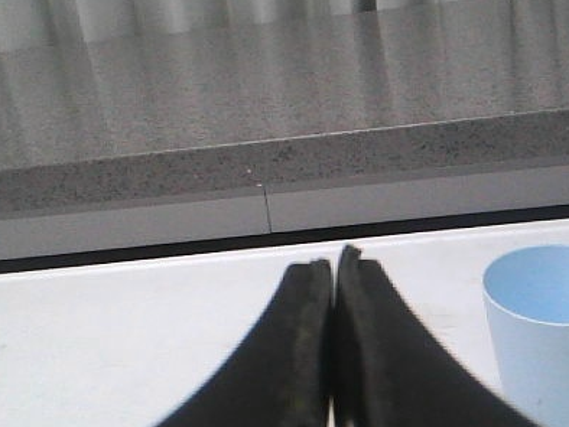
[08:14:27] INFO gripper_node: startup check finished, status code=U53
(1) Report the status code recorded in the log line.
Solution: U53
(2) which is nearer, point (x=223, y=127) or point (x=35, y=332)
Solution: point (x=35, y=332)
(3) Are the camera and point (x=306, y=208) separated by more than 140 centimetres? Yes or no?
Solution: No
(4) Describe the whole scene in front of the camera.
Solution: A white surface fills the foreground, with a light blue cup-like container partly in view on the right. A dark, blurry gripper points in from the bottom edge. Behind the white surface is a speckled, grey-brown stone-like countertop with a pale grey front panel below it.
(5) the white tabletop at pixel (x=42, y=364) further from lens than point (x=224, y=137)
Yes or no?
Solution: No
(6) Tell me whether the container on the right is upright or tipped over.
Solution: Upright
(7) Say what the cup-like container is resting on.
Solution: The cup-like container is on the white surface.
